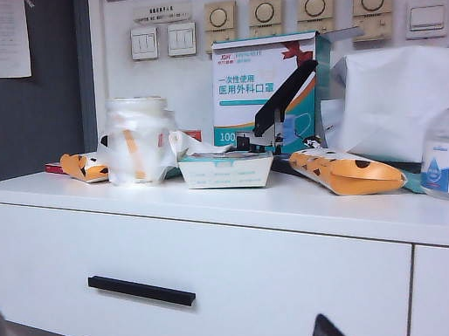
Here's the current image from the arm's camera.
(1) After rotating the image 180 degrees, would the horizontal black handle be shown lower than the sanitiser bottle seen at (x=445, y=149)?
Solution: no
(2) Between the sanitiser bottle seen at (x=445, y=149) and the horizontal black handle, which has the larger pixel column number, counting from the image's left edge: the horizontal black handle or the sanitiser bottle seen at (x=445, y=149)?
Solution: the sanitiser bottle
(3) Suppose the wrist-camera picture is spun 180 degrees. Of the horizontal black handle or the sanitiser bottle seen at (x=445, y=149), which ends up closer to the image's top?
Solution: the horizontal black handle
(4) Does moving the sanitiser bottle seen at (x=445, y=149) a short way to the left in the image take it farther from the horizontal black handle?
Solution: no
